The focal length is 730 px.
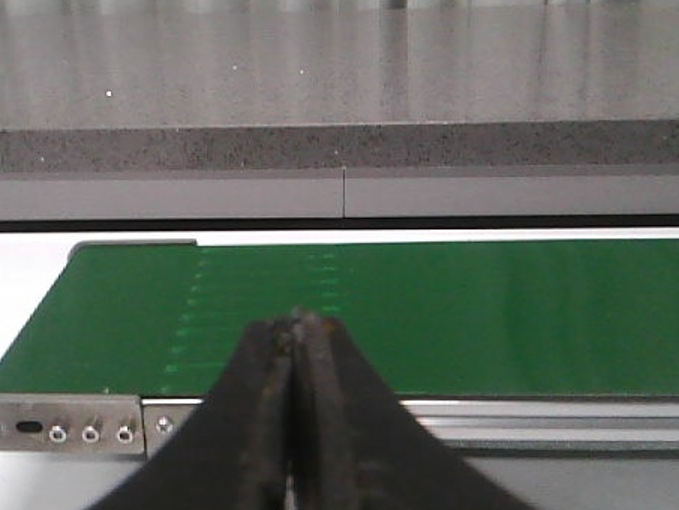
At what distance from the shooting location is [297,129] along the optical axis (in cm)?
58.7

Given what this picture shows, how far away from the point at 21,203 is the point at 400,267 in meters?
0.371

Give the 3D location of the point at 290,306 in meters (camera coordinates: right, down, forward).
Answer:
(-0.026, 0.027, 0.390)

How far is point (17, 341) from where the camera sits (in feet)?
1.184

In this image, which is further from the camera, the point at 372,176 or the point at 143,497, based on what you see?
the point at 372,176

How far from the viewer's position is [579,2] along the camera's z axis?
3.793 feet

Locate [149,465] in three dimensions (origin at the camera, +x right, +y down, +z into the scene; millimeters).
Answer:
(-19, 21, 75)

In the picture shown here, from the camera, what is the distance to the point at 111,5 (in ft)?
3.690

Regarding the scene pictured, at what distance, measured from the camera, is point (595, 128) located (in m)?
0.591

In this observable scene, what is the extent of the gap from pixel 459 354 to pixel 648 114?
0.354m

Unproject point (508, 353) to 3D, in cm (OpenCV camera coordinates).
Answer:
(7.7, 4.4, 34.9)

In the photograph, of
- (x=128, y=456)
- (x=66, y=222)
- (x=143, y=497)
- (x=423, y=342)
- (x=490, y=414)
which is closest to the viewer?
(x=143, y=497)

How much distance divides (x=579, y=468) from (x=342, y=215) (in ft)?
1.033

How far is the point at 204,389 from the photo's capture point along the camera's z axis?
323 mm

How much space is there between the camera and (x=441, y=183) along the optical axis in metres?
0.622

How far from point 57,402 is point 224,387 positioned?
24.6cm

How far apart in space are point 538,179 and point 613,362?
30.3 centimetres

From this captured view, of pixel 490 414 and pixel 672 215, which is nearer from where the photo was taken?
pixel 490 414

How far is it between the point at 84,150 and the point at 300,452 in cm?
54.0

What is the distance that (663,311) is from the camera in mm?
383

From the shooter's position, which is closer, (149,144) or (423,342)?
(423,342)

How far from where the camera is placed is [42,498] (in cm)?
35.7

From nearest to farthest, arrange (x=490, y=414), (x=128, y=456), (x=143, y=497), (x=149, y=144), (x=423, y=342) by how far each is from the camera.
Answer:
(x=143, y=497), (x=490, y=414), (x=423, y=342), (x=128, y=456), (x=149, y=144)
